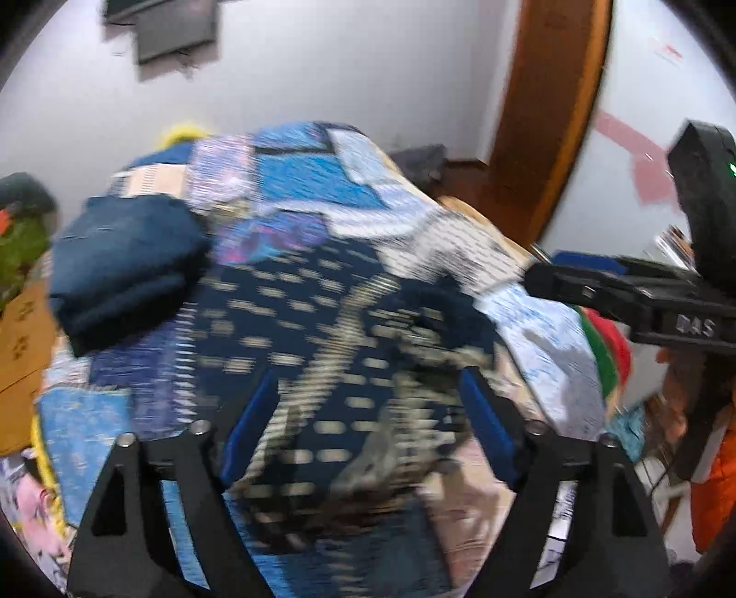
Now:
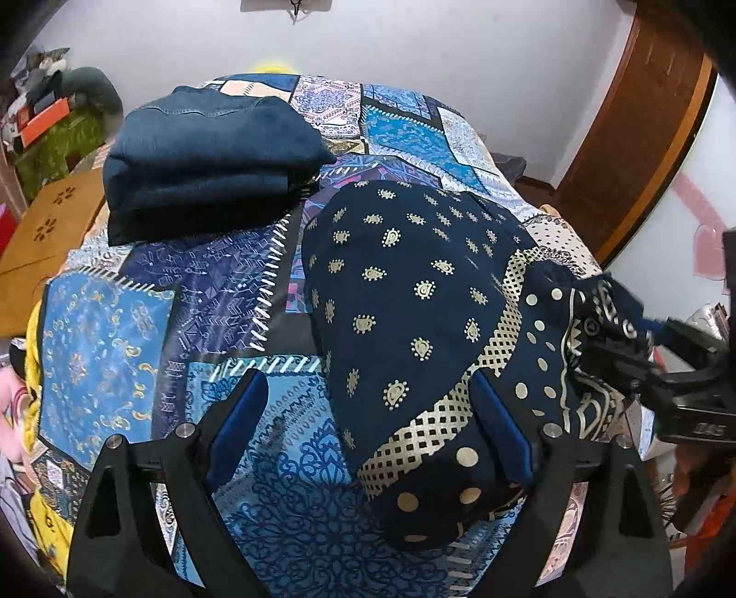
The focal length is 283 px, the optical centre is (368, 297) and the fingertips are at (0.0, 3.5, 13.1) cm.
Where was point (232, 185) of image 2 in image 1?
[138, 293]
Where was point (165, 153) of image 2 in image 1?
[84, 282]
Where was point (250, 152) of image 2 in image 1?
[141, 265]
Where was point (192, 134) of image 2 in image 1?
[99, 258]
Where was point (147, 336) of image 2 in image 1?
[118, 427]
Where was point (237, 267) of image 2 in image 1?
[161, 359]
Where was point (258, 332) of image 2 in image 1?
[183, 409]
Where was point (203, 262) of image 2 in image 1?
[141, 359]
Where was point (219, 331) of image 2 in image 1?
[160, 413]
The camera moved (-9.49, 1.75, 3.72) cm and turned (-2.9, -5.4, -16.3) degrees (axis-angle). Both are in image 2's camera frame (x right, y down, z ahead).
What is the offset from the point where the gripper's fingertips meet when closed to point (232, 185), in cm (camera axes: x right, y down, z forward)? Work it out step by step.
Match in image 1: (138, 293)
Lens distortion: too large to triangulate
Depth by eye ≈ 20.8 cm
Right of the camera ≈ -11.6 cm
Down from the camera ≈ -9.6 cm
From the fingertips = (right, down, depth) - fingertips = (-11.6, -9.6, 20.8) - (0.0, 3.5, 13.1) = (-11.6, -13.1, 7.7) cm
Between the fingers? no
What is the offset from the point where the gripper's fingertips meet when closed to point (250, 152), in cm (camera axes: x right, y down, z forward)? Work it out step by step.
Match in image 1: (141, 265)
Lens distortion: too large to triangulate
Depth by eye ≈ 20.5 cm
Right of the camera ≈ -10.2 cm
Down from the camera ≈ -12.4 cm
From the fingertips = (right, down, depth) - fingertips = (-10.2, -12.4, 20.5) - (0.0, 3.5, 13.1) = (-10.2, -15.9, 7.4) cm
Between the fingers? no
